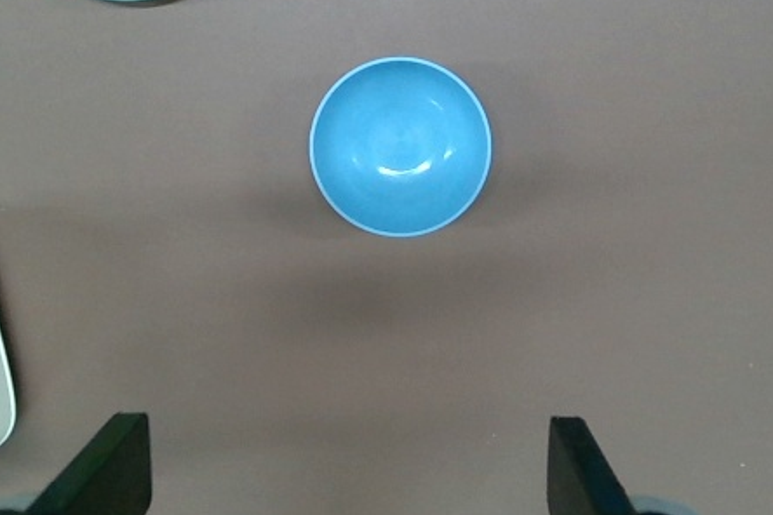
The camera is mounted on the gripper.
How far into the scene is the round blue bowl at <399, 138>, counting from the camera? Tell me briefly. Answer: I'd say 0.536 m.
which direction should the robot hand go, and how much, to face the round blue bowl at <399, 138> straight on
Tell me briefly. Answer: Move 0.013 m right and 0.059 m up to align with the round blue bowl at <399, 138>.
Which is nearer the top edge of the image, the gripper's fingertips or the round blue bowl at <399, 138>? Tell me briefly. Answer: The round blue bowl at <399, 138> is nearer the top of the image than the gripper's fingertips.
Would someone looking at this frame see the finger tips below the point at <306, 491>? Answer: No.
